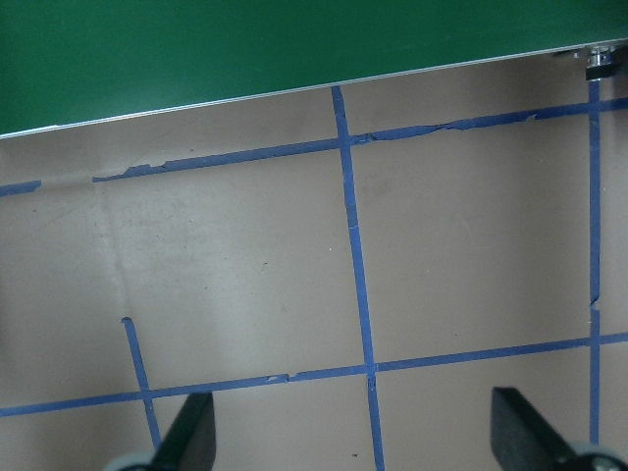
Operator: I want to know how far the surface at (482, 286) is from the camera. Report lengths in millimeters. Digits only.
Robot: 465
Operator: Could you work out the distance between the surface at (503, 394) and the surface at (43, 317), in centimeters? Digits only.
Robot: 47.7
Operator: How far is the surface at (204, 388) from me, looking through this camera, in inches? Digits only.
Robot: 19.3
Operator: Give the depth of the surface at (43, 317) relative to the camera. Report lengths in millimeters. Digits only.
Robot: 471
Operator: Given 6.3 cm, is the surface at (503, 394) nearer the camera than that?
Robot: no
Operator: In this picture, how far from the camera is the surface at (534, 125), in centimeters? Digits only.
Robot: 42.8
